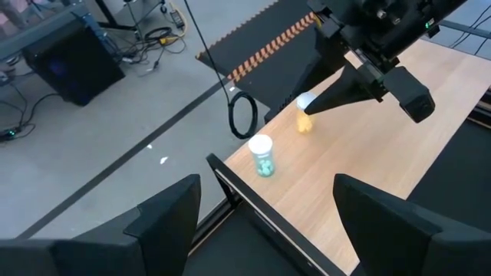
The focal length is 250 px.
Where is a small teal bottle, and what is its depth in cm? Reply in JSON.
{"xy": [259, 142], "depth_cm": 27.4}
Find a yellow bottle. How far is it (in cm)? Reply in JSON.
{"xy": [305, 98], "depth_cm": 29.1}
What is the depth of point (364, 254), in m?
0.083
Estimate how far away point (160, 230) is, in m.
0.063
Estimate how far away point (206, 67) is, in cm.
207.8
